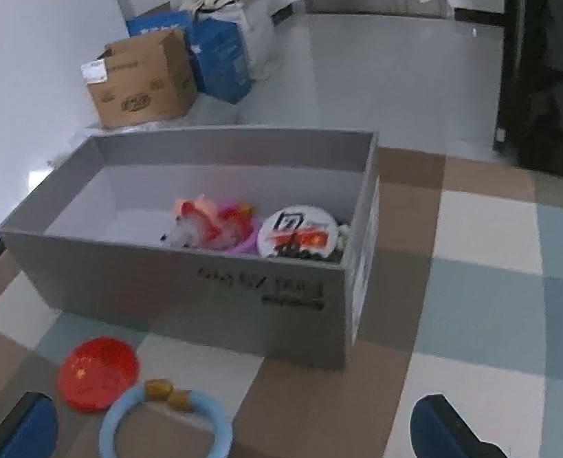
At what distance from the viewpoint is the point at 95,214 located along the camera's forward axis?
0.26 m

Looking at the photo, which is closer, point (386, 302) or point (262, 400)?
point (262, 400)

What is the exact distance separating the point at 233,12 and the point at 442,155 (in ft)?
4.11

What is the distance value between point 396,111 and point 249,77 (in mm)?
541

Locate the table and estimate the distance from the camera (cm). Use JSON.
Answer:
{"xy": [535, 346], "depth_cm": 16.2}

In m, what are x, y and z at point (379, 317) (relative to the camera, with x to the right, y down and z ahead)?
(0.046, 0.040, 0.191)

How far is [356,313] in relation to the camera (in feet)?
0.58

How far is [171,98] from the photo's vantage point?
106.6cm

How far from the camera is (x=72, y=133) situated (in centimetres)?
110.0

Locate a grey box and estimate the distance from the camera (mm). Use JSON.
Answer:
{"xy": [198, 278], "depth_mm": 157}

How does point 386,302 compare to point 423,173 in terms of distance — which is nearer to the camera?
point 386,302

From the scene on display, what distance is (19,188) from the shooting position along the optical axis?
3.178 ft

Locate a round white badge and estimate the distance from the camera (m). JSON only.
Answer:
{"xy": [297, 231], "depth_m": 0.218}

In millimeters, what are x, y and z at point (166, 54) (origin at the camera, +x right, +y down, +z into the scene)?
(-285, -456, 1000)

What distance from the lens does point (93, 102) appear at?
42.30 inches

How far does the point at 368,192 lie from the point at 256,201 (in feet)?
0.29

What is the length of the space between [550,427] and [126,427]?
18.1cm

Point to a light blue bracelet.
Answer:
(165, 436)

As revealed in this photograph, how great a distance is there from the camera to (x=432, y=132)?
112.6 centimetres

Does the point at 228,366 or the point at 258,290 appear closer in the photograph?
the point at 258,290

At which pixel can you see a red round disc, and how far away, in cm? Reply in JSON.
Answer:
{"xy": [98, 372], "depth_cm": 17.9}

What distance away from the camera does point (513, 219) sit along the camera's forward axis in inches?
8.89
